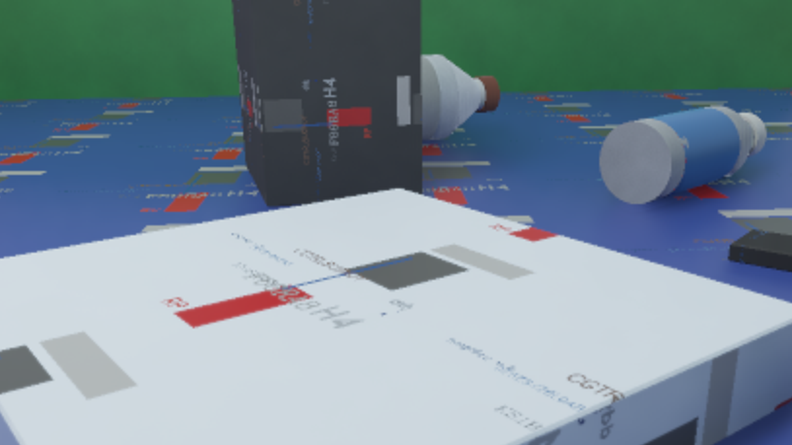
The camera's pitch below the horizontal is 15°.
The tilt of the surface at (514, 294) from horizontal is 0°.
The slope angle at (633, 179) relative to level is 90°.
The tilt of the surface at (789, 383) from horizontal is 90°.
